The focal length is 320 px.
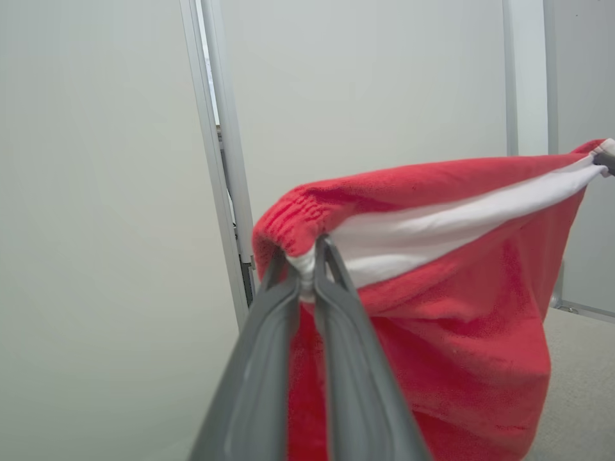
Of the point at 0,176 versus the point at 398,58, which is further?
the point at 398,58

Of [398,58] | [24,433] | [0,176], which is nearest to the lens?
[0,176]

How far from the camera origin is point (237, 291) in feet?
2.35

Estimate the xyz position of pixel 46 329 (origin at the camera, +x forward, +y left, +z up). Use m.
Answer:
(0.549, 0.459, -0.175)

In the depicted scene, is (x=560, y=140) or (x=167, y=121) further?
(x=560, y=140)

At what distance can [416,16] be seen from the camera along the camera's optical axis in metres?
0.81

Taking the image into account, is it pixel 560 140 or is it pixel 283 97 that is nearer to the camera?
pixel 283 97

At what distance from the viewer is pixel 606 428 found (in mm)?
318

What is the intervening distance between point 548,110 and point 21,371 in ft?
4.55

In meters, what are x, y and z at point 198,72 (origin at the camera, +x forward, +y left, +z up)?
(0.603, 0.212, 0.309)

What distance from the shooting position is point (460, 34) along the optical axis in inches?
34.93

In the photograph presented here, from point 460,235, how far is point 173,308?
63.5 cm

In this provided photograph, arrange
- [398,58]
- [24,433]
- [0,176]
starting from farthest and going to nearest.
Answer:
1. [398,58]
2. [24,433]
3. [0,176]

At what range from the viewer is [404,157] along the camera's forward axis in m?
0.87

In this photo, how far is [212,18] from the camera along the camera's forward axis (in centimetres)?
59.6

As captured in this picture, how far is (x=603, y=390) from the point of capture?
0.37 meters

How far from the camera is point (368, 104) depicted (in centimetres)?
79.4

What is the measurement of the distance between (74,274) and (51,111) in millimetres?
281

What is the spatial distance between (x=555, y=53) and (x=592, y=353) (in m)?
0.85

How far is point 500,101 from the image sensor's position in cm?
100.7

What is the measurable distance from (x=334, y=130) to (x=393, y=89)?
0.719ft

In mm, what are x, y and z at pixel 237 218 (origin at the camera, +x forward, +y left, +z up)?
(696, 153, 26)

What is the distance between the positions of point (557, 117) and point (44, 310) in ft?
4.34
